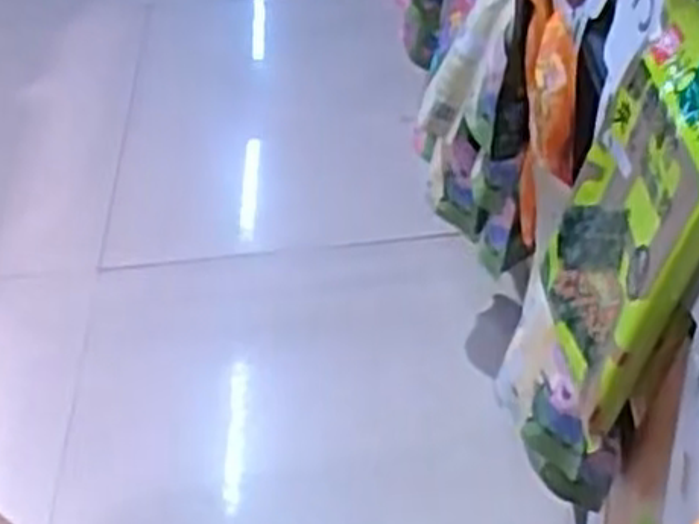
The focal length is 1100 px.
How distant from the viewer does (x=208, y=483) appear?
1.265 m

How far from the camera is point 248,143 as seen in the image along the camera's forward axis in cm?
223.4

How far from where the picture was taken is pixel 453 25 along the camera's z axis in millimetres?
1104

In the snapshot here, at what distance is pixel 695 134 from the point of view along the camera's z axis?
0.525m

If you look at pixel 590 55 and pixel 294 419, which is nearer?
pixel 590 55

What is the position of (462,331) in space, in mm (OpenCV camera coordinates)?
(144, 90, 1399)

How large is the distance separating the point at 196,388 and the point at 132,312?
0.517ft

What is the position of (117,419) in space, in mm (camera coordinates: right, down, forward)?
(-283, 193, 1334)

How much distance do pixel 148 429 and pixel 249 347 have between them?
0.166 meters

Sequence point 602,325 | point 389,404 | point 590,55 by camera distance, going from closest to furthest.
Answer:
point 602,325 < point 590,55 < point 389,404

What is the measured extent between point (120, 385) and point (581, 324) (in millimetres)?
860

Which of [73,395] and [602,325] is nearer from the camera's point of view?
[602,325]

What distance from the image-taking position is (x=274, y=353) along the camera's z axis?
1387 mm

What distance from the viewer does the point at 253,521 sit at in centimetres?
122.2

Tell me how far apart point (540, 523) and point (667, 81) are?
0.695 metres

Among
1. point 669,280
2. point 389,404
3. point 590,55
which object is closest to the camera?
point 669,280

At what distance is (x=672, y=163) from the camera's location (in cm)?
53.9

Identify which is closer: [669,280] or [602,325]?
[669,280]

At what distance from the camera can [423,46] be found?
132.4cm

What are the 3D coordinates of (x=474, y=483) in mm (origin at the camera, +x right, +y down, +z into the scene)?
(138, 246, 1207)

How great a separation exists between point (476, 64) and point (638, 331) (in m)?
0.524

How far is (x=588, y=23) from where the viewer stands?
76.3 cm

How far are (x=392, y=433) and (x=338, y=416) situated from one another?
7.6 cm
